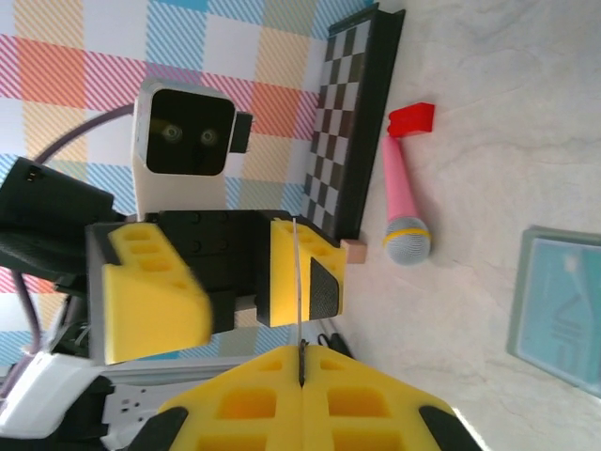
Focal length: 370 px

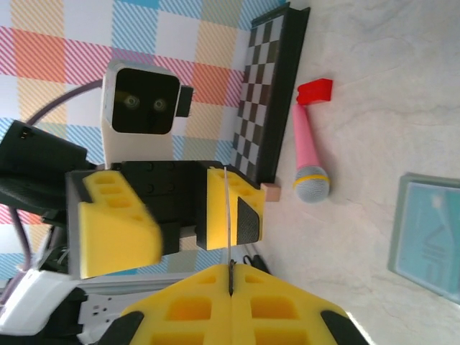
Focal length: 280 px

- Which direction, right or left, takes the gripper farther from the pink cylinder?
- Left
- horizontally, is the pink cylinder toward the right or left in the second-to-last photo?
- Right
